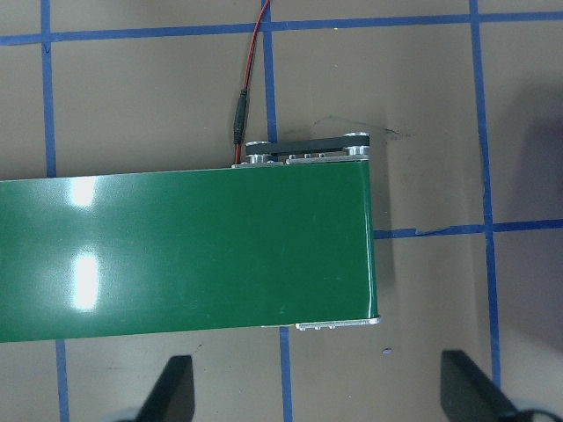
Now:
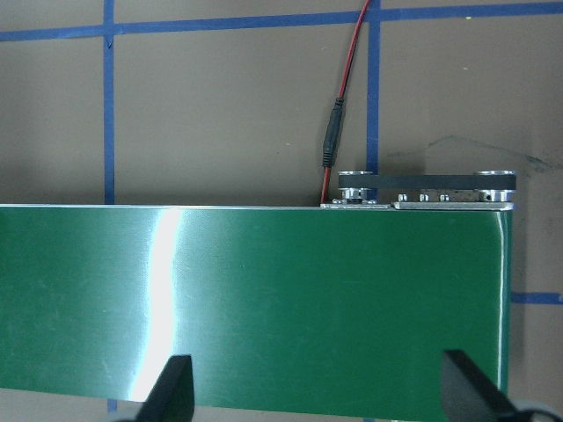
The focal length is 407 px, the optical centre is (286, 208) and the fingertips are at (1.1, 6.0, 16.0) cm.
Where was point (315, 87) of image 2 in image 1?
[224, 82]
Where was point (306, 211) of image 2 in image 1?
[220, 170]
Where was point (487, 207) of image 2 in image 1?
[351, 158]
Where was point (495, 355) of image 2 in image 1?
[367, 269]
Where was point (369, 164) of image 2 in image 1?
[270, 140]
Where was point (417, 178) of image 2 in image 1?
[302, 142]
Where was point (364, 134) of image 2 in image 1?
[265, 118]
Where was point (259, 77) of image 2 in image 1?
[179, 75]
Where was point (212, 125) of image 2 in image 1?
[142, 114]
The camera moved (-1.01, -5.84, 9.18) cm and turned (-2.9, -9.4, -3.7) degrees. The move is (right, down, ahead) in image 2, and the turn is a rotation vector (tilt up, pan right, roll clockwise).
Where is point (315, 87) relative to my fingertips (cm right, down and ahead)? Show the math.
In image 1: (224, 82)
Lens distortion: small
Corrected for the turn = (224, 82) rotated by (2.9, 9.4, 3.7) degrees = (300, 59)
Parallax in y = 59 − 87 = -28 px
Pixels from centre = 59 − 208 = -149 px
Depth = (focal length × move down − pixels from centre × move ahead) / parallax = (407 × (-5.84) − (-149) × 9.18) / (-28) = (-2376.88 − (-1367.82)) / (-28) = -1009.06 / (-28) = 36.0 cm
Right of the camera = (x − centre x) × depth / focal length = (315 − 286) × 36.0 / 407 = 2.6 cm
Down from the camera = (y − centre y) × depth / focal length = (87 − 208) × 36.0 / 407 = -10.7 cm
From the fingertips = (right, down, depth) − fingertips = (2.6, -10.7, 36.0) − (1.1, 6.0, 16.0) = (1.5, -16.7, 20.0) cm
Would the fingertips close on that exact spot? no
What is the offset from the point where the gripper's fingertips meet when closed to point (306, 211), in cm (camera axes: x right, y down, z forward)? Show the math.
In image 1: (220, 170)
Lens distortion: small
Corrected for the turn = (220, 170) rotated by (2.9, 9.4, 3.7) degrees = (290, 148)
Parallax in y = 148 − 211 = -63 px
Pixels from centre = 148 − 208 = -60 px
Depth = (focal length × move down − pixels from centre × move ahead) / parallax = (407 × (-5.84) − (-60) × 9.18) / (-63) = (-2376.88 − (-550.8)) / (-63) = -1826.08 / (-63) = 29.0 cm
Right of the camera = (x − centre x) × depth / focal length = (306 − 286) × 29.0 / 407 = 1.4 cm
Down from the camera = (y − centre y) × depth / focal length = (211 − 208) × 29.0 / 407 = 0.2 cm
From the fingertips = (right, down, depth) − fingertips = (1.4, 0.2, 29.0) − (1.1, 6.0, 16.0) = (0.3, -5.8, 13.0) cm
Would the fingertips close on that exact spot? no
